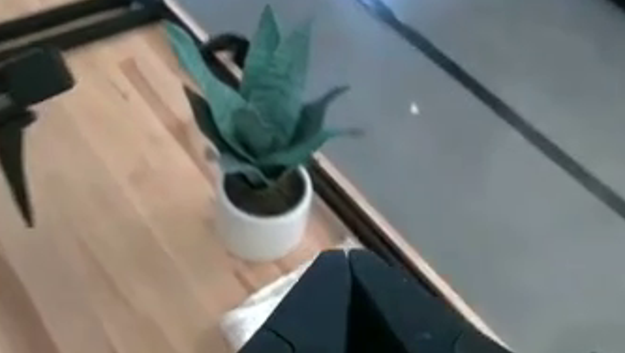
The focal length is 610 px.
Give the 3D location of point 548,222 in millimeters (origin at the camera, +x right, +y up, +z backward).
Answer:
(718, -140, -1880)

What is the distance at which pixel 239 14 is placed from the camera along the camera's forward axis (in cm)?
239.1

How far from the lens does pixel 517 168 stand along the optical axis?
2014 millimetres

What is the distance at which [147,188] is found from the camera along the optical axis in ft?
2.26

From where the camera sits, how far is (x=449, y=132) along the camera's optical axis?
2.09 meters

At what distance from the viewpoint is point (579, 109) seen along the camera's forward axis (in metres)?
2.25

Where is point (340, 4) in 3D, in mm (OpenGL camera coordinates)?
(114, 707, -2514)

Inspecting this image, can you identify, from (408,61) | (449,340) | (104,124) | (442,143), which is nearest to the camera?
(449,340)

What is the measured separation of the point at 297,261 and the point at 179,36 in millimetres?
263

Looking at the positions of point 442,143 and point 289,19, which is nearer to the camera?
point 442,143

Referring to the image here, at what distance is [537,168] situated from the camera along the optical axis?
6.644 feet

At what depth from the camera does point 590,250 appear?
1829 mm

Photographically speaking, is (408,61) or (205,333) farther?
(408,61)

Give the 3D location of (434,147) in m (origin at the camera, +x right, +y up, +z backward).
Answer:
(0.401, 0.097, -2.035)

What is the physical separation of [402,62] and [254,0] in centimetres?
65.6

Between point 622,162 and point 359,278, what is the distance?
226.2cm

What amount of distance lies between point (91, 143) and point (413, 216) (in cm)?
125.7

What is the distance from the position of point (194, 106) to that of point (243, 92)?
0.188ft

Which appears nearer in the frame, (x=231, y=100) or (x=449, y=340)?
(x=449, y=340)

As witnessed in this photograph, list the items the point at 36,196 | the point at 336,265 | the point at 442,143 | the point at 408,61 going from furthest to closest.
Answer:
the point at 408,61 → the point at 442,143 → the point at 36,196 → the point at 336,265

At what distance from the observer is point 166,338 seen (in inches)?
22.74

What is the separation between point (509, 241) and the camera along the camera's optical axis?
1.82m

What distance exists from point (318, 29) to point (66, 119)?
5.757ft
